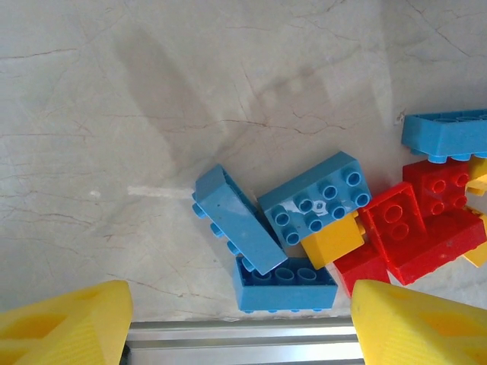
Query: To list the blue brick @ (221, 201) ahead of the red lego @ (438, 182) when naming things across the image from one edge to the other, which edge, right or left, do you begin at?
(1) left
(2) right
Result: (1) left
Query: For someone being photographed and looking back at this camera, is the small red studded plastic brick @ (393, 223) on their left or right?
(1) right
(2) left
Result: (2) left
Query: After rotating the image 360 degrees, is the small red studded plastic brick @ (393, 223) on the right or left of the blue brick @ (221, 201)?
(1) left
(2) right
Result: (2) right
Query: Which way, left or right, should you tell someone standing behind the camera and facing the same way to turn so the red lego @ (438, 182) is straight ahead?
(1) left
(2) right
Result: (2) right
